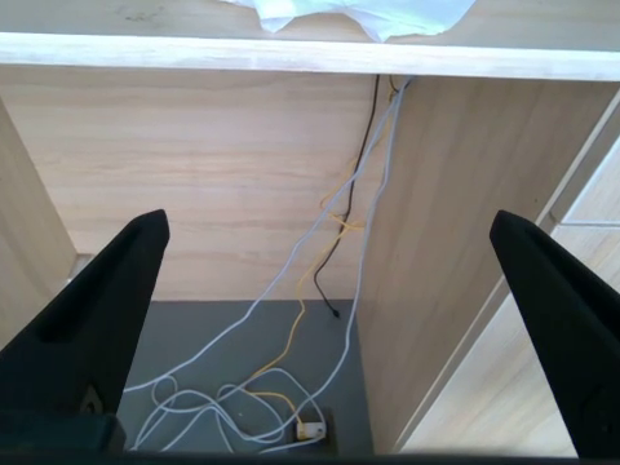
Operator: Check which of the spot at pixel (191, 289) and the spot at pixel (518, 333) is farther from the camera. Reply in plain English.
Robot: In this photo, of the spot at pixel (191, 289) and the spot at pixel (518, 333), the more distant one is the spot at pixel (191, 289).
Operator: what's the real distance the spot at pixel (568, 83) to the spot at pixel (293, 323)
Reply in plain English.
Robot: The distance from the spot at pixel (568, 83) to the spot at pixel (293, 323) is 0.906 m.
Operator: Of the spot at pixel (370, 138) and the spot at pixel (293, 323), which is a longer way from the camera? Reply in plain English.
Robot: When the spot at pixel (370, 138) and the spot at pixel (293, 323) are compared by camera distance, the farther is the spot at pixel (293, 323).
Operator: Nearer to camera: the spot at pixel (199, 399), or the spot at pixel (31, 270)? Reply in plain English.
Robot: The spot at pixel (199, 399) and the spot at pixel (31, 270) differ in depth, and the closer of them is the spot at pixel (31, 270).
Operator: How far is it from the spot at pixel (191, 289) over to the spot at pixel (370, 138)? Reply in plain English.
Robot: As the crow flies, the spot at pixel (191, 289) to the spot at pixel (370, 138) is 0.642 m.
